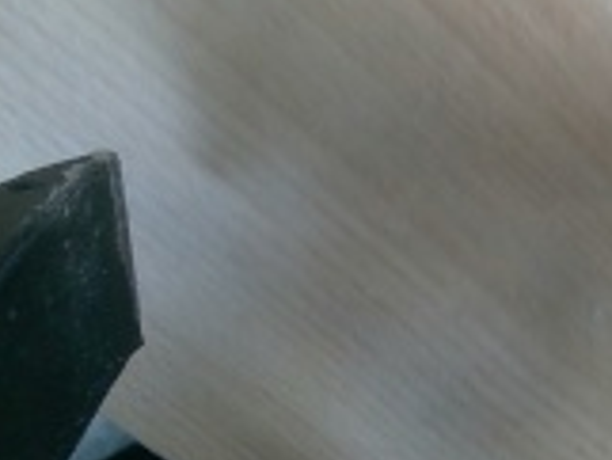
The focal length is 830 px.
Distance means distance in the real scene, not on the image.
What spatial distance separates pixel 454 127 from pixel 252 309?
0.135 feet

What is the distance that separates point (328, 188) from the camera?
0.119 meters

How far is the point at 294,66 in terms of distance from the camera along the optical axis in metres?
0.112

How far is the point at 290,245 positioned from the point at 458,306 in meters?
0.027

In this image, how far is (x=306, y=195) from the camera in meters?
0.120

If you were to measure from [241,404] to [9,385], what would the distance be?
65mm

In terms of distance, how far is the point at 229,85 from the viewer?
114mm

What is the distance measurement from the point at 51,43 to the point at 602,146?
0.250 ft

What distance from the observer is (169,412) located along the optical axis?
137 millimetres

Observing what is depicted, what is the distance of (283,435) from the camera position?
0.137 meters

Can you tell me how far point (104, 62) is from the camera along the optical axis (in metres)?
0.115

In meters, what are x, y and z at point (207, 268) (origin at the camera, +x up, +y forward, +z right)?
(-0.005, 0.126, -0.014)

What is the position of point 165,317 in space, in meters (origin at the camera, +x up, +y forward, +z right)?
(-0.013, 0.130, -0.020)

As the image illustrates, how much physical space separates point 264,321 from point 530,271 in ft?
0.133

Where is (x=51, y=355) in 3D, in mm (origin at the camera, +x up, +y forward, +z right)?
(-11, 81, -22)

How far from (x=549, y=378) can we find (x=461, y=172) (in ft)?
0.123

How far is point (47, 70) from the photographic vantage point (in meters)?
0.116

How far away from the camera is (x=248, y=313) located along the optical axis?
129 mm
